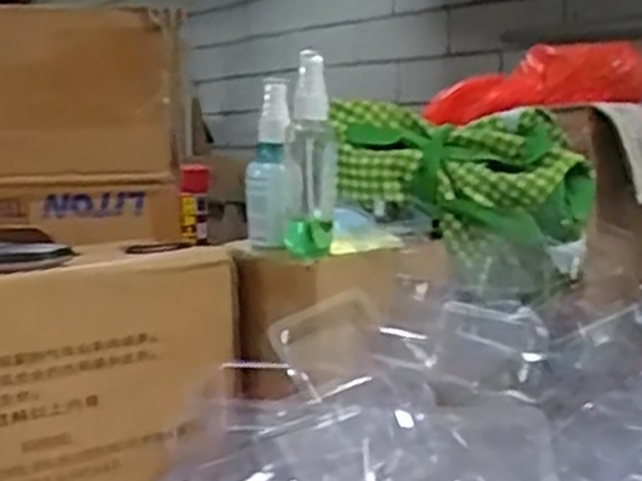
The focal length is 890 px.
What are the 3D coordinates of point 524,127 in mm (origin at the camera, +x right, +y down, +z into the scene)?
(158, -88, 695)

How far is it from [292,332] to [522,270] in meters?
0.17

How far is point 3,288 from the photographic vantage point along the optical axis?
20.45 inches

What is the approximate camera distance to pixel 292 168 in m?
0.63

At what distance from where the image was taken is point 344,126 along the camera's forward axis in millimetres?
734

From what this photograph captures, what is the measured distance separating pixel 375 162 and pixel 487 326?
182mm

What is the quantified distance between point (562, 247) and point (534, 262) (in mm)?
32

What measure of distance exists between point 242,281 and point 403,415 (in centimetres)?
15.1

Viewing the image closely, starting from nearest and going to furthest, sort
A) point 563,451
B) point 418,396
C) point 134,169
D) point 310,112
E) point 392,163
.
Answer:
point 563,451 < point 418,396 < point 310,112 < point 392,163 < point 134,169

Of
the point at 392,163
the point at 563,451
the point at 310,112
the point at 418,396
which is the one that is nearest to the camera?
the point at 563,451

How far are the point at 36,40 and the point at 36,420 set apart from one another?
368 mm

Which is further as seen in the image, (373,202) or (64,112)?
(64,112)

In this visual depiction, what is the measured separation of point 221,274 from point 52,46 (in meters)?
0.31

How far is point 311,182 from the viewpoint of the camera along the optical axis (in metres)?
0.63

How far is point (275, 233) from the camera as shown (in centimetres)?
64.8

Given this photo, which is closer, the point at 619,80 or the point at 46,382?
the point at 46,382

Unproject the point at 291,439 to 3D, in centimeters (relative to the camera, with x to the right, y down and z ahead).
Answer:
(-1.7, 11.5, 51.3)

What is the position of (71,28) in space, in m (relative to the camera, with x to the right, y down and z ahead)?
(-0.217, -0.185, 0.765)

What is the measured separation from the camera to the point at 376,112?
0.73m

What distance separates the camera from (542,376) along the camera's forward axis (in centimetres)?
57.5

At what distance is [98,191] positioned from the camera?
30.97 inches

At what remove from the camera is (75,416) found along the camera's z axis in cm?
55.1

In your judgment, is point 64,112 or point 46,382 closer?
point 46,382
